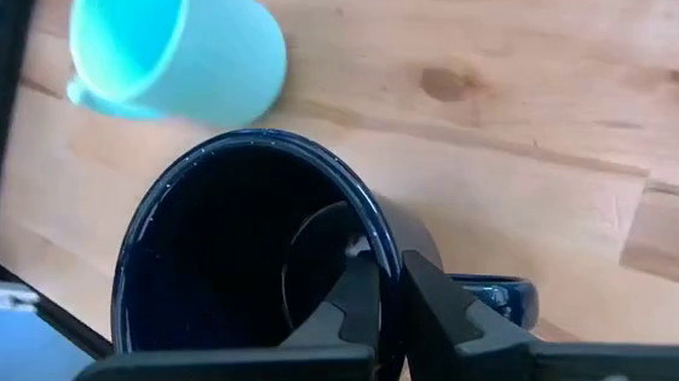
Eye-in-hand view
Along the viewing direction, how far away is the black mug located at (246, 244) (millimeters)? 155 mm
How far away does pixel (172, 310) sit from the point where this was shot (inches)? 5.2 in
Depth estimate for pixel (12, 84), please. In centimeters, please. 41.9 cm
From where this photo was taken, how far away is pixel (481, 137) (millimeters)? 203 mm
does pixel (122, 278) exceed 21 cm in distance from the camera no
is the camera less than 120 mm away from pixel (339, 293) yes
